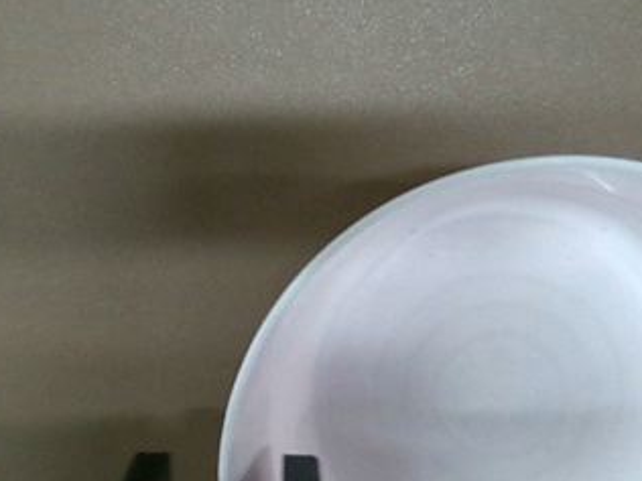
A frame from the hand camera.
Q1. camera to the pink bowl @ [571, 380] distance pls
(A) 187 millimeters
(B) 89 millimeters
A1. (A) 187 millimeters

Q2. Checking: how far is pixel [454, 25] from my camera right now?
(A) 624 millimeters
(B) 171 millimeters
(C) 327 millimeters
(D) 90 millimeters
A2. (B) 171 millimeters

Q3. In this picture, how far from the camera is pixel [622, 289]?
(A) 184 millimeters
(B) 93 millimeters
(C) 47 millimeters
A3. (A) 184 millimeters

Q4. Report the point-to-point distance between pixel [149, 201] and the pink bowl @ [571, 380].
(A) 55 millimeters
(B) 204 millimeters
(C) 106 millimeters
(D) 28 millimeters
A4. (C) 106 millimeters

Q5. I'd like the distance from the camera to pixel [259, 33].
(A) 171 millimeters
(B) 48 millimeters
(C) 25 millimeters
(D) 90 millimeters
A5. (A) 171 millimeters

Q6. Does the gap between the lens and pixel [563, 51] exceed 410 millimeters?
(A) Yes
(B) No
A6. (B) No

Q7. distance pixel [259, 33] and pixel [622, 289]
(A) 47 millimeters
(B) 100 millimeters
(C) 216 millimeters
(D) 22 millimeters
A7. (B) 100 millimeters

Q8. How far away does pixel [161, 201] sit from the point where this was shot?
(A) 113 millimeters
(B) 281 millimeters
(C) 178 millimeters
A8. (C) 178 millimeters

